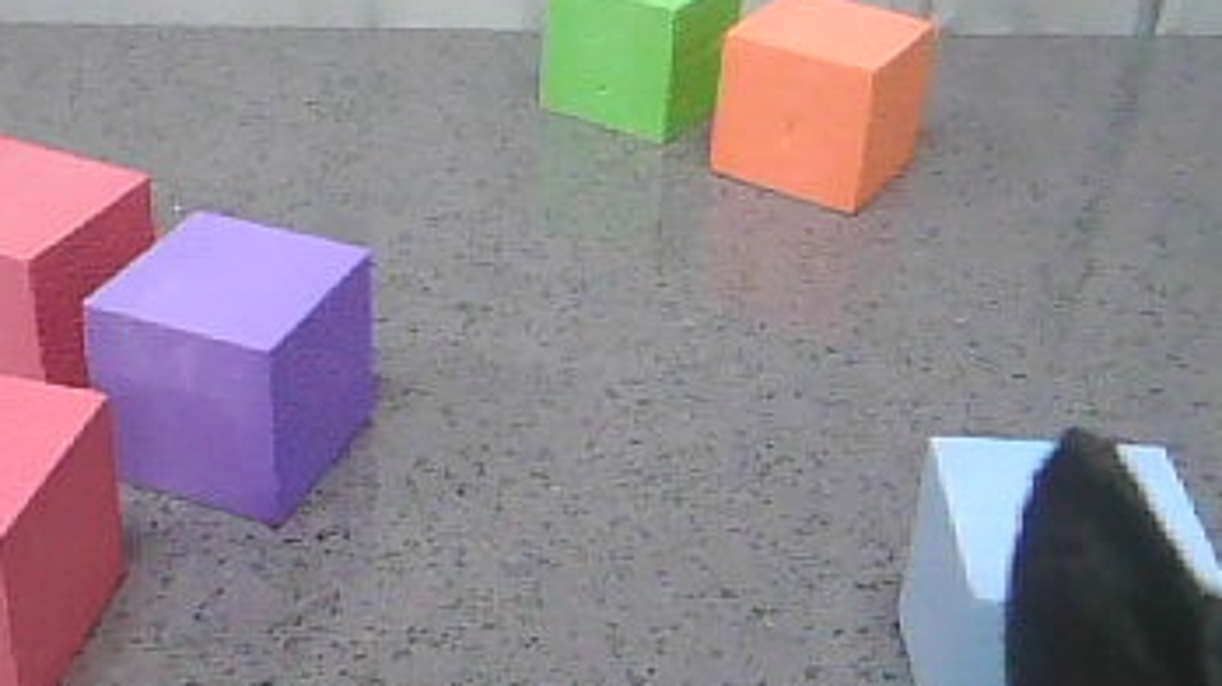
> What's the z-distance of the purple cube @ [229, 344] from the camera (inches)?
approximately 18in
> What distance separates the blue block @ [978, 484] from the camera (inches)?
approximately 16in
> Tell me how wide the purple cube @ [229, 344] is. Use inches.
approximately 4in
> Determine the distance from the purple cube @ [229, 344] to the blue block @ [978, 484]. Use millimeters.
approximately 196mm
